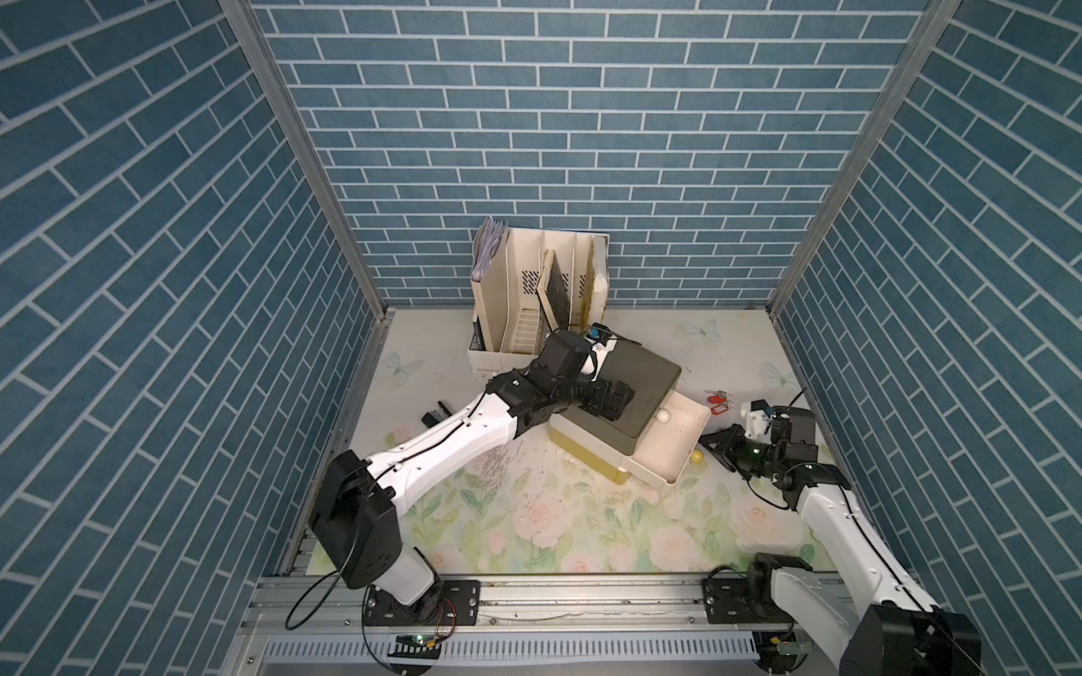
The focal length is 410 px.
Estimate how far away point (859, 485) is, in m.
0.938
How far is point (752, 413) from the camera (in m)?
0.801
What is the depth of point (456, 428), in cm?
50.1
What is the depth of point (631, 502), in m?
0.875
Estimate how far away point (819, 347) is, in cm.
107.6
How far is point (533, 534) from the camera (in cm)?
83.1
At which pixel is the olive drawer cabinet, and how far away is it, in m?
(607, 446), 0.798 m
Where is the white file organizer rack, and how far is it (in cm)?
(537, 285), 99.2 cm
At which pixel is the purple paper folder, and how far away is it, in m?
(483, 256), 0.908 m
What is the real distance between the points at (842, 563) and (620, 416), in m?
0.349
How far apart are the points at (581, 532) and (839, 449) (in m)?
0.665
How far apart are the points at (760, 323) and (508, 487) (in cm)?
85.7
